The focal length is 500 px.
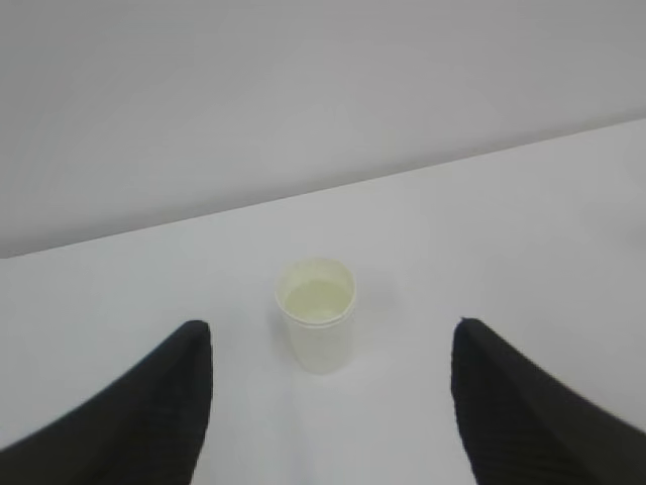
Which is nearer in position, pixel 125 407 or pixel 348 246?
pixel 125 407

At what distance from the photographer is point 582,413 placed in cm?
7.8

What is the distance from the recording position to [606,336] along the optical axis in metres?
0.446

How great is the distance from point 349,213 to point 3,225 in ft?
1.354

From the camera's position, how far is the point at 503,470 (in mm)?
90

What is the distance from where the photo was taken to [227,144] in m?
0.592

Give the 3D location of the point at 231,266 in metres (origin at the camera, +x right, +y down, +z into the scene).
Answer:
(-0.102, 0.045, 0.554)

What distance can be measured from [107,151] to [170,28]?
161 mm

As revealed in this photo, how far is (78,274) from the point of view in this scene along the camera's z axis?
56.4 cm

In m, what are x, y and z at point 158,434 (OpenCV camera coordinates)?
(-0.029, 0.037, 0.088)

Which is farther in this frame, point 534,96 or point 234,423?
point 534,96

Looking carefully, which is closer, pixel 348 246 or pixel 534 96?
pixel 348 246

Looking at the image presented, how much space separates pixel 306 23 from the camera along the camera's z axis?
514mm

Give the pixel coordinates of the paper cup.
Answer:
(318,314)

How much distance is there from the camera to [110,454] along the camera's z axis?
0.070 m

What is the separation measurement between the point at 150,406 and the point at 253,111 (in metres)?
0.512

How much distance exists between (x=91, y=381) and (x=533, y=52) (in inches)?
23.76

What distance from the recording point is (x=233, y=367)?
1.492 ft
